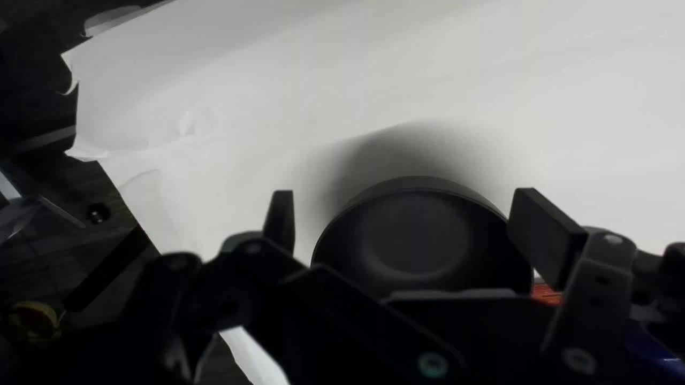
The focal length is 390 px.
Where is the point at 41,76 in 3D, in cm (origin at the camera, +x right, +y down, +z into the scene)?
(-91.2, -35.6, 118.3)

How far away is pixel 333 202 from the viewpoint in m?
0.36

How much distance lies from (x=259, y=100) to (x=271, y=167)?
5.9 cm

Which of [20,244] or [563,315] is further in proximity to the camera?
[20,244]

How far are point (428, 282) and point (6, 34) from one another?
1429 mm

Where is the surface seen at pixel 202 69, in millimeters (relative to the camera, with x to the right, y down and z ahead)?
(-118, -103, 326)

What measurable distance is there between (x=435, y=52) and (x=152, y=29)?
227 mm

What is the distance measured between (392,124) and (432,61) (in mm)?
56

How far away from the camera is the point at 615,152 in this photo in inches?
11.98

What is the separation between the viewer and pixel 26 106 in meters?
1.23

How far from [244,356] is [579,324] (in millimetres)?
435

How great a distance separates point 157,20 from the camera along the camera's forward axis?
1.033 feet

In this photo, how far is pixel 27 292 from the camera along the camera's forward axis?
156.8 cm

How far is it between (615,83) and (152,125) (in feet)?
1.23

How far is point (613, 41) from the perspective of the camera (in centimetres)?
27.6

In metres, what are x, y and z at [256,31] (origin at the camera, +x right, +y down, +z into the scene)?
(-0.070, -0.128, 0.308)

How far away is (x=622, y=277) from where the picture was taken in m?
0.09

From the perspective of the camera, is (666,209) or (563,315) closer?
(563,315)

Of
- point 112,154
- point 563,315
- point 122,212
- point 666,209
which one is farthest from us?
point 122,212

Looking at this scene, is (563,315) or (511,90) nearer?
(563,315)

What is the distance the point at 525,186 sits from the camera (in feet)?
1.07

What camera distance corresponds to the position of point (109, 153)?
36.8 centimetres

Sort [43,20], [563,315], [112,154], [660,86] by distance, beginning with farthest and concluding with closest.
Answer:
[43,20]
[112,154]
[660,86]
[563,315]
